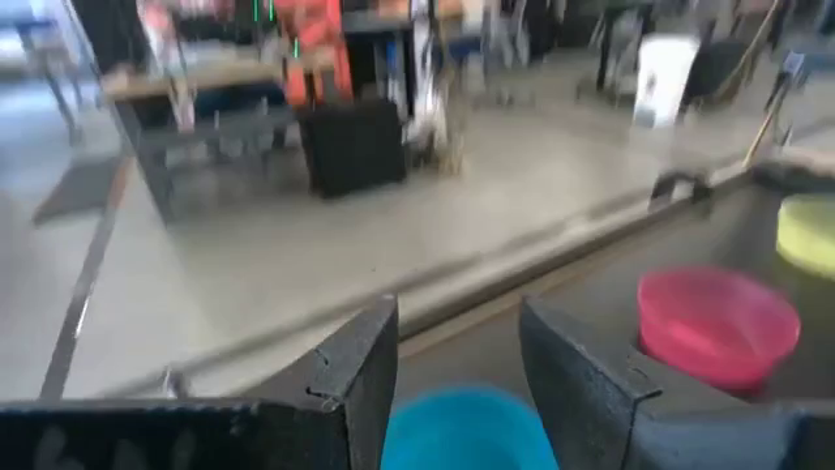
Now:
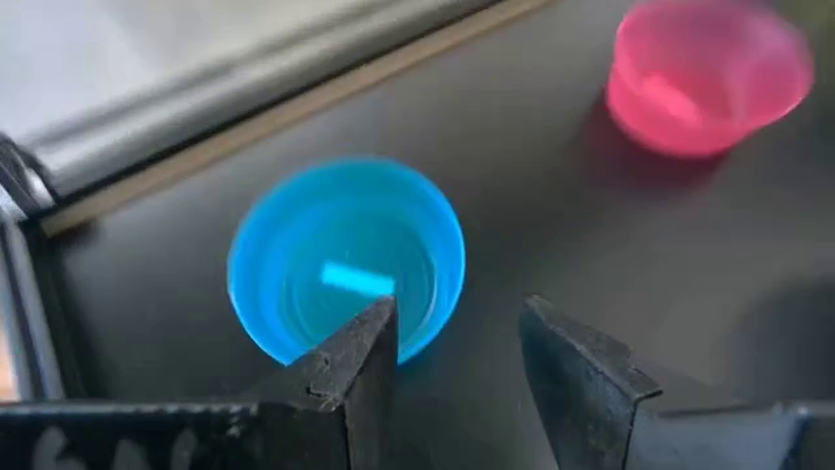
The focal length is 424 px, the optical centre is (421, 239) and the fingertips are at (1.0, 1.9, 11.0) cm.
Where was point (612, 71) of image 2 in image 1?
[641, 317]
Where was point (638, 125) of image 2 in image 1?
[668, 355]
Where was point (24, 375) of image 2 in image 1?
out of view
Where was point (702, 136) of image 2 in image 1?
[729, 364]
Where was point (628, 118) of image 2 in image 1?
[659, 349]
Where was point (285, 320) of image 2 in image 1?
out of view
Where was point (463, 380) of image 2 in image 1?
out of view
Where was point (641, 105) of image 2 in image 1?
[668, 340]
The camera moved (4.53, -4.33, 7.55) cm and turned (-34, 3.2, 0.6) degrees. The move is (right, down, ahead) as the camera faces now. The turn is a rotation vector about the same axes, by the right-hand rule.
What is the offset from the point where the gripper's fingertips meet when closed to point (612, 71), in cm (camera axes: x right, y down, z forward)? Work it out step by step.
In image 1: (641, 317)
Lens distortion: small, but the parallax is too slight for a reliable depth
Estimated depth ≈ 28.5 cm
Right of the camera ≈ 13.0 cm
Down from the camera ≈ -11.4 cm
Offset = (right, down, depth) - fingertips = (13.0, -11.4, 28.5) - (1.0, 1.9, 11.0) = (12.0, -13.3, 17.5) cm
Between the fingers? no
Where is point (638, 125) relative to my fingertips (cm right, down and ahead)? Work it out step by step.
In image 1: (668, 355)
Lens distortion: small, but the parallax is too slight for a reliable depth
Estimated depth ≈ 28.1 cm
Right of the camera ≈ 14.6 cm
Down from the camera ≈ -7.6 cm
Offset = (right, down, depth) - fingertips = (14.6, -7.6, 28.1) - (1.0, 1.9, 11.0) = (13.6, -9.5, 17.1) cm
Between the fingers? no
